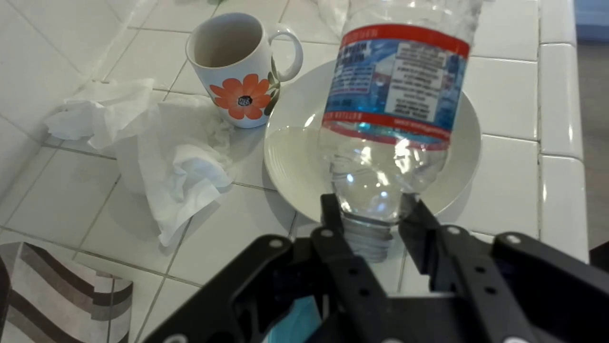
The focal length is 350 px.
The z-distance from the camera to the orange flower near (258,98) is 373 millimetres.
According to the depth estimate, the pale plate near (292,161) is 366 millimetres from the camera.
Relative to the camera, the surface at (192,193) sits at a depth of 361 millimetres.
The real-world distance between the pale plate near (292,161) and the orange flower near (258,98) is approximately 78 millimetres.
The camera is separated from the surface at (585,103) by 1243 millimetres.
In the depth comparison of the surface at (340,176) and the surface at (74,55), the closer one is the surface at (340,176).
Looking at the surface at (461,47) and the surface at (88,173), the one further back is the surface at (88,173).
